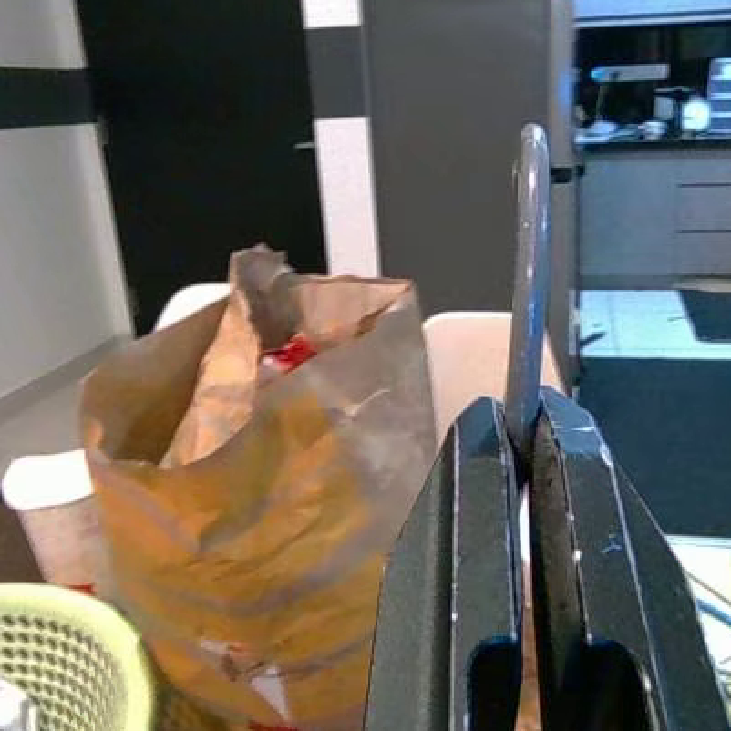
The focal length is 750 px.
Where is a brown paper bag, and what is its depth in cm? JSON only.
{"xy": [257, 500], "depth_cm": 36.2}
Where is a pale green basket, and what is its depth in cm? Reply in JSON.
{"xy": [64, 646], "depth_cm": 46.7}
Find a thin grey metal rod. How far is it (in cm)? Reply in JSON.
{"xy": [533, 177], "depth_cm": 10.8}
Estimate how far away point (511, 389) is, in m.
0.10
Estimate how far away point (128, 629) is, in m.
0.43
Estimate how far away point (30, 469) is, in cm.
62.4
